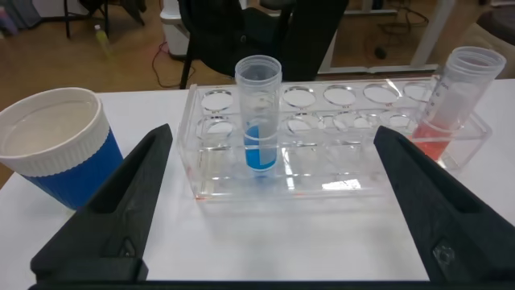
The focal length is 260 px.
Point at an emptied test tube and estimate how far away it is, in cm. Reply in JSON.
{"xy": [258, 73], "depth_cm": 17.4}
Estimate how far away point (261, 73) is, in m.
0.174
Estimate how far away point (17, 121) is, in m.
0.191
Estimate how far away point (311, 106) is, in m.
0.226
